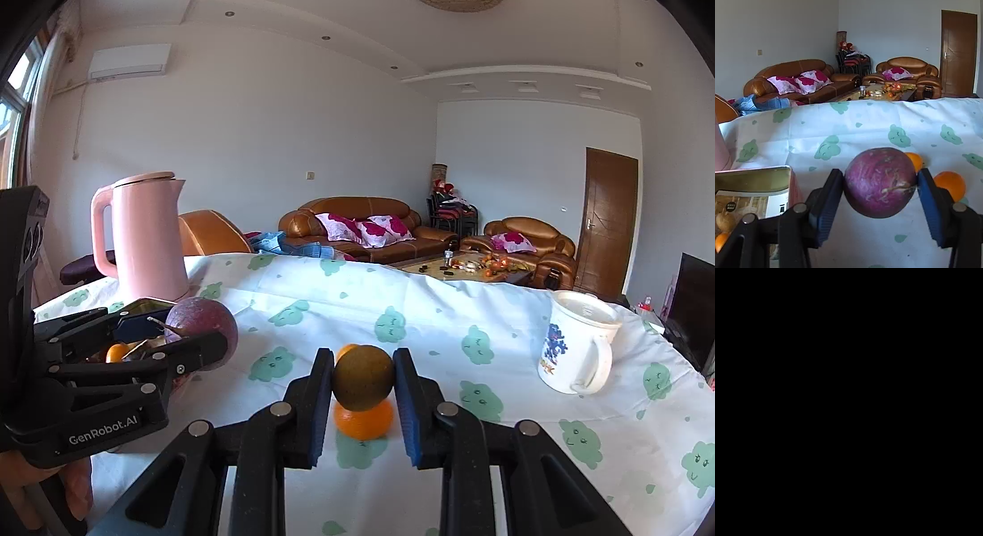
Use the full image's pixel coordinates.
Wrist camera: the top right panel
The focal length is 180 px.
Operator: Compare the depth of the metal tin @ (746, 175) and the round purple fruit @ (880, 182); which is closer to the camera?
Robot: the round purple fruit
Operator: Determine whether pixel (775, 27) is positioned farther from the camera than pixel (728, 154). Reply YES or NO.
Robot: YES
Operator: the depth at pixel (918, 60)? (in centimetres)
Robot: approx. 343.5 centimetres
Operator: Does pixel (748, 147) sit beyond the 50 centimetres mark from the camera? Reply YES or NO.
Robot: NO
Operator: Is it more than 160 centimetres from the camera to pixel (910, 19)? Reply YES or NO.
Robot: YES
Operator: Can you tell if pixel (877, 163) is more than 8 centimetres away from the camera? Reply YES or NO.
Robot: YES
